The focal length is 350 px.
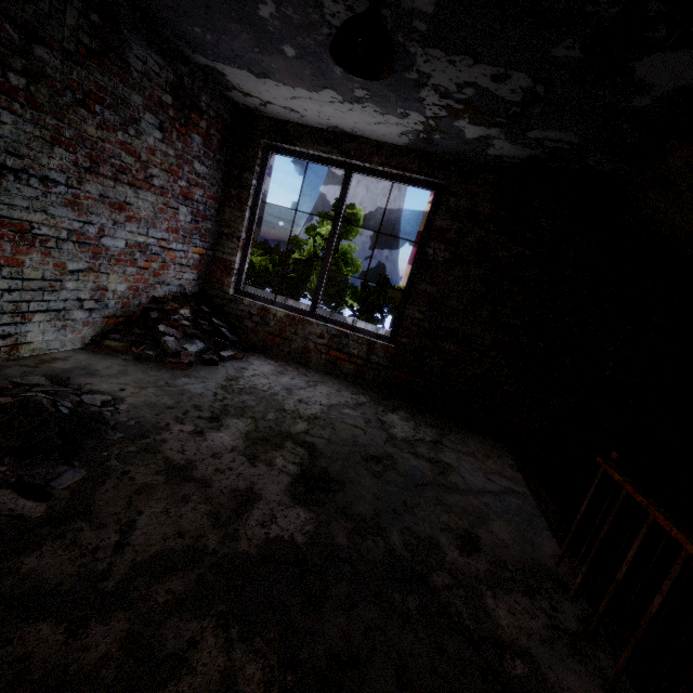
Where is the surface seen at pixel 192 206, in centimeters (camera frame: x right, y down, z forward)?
(-200, -182, 450)

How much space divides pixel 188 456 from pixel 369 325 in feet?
57.7

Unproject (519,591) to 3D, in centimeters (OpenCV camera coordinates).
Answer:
(102, 145, 205)

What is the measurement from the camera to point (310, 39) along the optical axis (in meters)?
2.83

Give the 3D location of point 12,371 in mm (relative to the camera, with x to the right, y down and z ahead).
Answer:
(-2704, 206, 2805)

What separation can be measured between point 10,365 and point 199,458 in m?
1.95

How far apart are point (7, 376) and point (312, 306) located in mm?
3324

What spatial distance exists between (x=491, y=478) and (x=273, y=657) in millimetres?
2623

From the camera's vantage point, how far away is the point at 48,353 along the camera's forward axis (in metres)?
3.28

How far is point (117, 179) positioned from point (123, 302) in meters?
1.30

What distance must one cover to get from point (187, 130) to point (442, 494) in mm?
4729

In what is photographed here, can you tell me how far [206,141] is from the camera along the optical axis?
4379 mm

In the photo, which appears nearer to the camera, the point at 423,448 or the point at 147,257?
the point at 423,448

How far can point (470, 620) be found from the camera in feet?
5.80

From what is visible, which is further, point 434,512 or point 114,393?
point 114,393

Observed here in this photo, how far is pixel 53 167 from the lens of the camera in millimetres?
2855

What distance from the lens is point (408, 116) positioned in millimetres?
3621

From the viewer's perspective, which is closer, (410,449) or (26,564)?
(26,564)

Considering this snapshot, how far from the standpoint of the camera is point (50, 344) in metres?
3.29

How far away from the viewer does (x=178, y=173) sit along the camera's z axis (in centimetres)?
411

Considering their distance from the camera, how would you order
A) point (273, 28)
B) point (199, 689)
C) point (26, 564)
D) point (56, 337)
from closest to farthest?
point (199, 689)
point (26, 564)
point (273, 28)
point (56, 337)

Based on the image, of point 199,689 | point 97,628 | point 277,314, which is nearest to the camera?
point 199,689

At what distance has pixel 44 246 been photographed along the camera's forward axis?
2.98m
